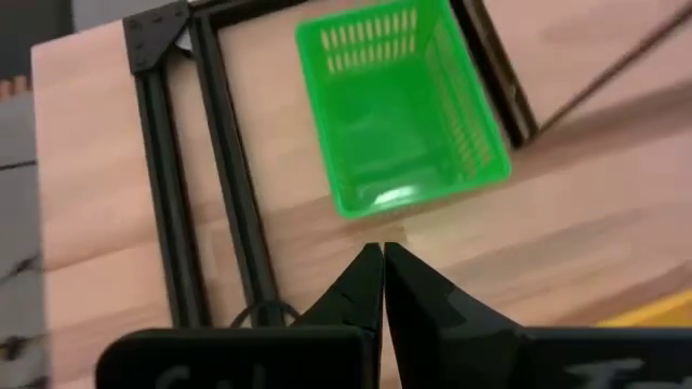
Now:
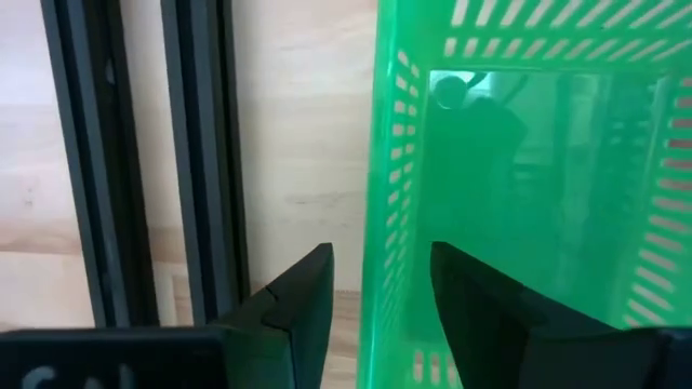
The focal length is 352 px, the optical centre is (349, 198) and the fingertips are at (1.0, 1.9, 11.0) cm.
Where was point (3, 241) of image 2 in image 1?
[84, 255]
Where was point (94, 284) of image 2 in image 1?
[165, 253]
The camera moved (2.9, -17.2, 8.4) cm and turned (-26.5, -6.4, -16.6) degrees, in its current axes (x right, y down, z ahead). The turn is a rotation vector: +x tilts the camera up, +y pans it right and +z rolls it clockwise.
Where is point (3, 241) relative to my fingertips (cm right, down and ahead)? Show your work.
Same point in image 1: (84, 255)
Lens distortion: small
Without the rotation = (84, 255) rotated by (26.5, 6.4, 16.6) degrees = (141, 17)
Disparity in y = 17 - 241 = -224 px
Pixels from centre = 17 - 198 = -181 px
Depth = (focal length * move down - pixels from centre * move ahead) / disparity = (352 * (-17.2) - (-181) * 8.4) / (-224) = (-6054.4 - (-1520.4)) / (-224) = -4534 / (-224) = 20.2 cm
Right of the camera ≈ -20.1 cm
Down from the camera ≈ 2.5 cm
Offset = (right, down, depth) - fingertips = (-20.1, 2.5, 20.2) - (1.0, 1.9, 11.0) = (-21.1, 0.6, 9.2) cm
Is that point where the fingertips would close? no
